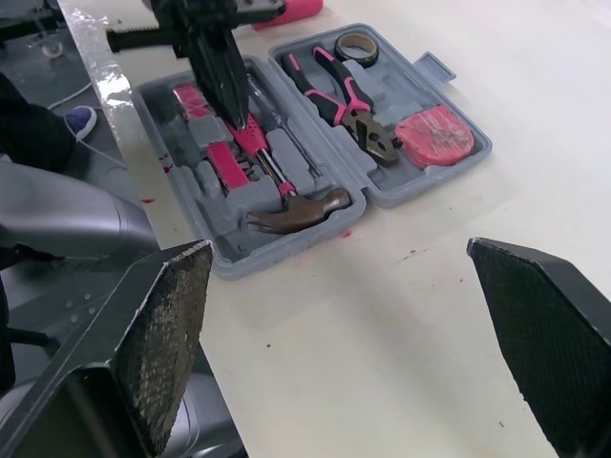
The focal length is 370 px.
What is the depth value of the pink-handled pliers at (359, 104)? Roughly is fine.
32 centimetres

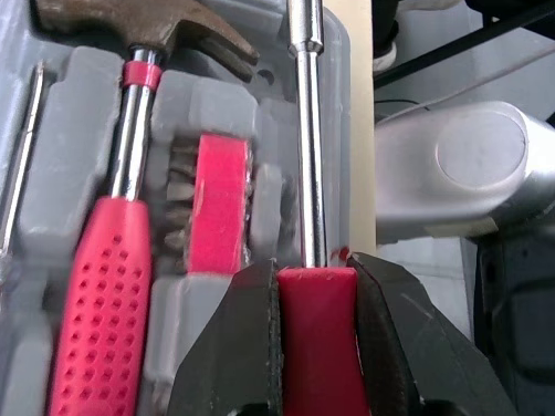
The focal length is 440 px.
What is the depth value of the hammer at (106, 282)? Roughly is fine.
11 centimetres

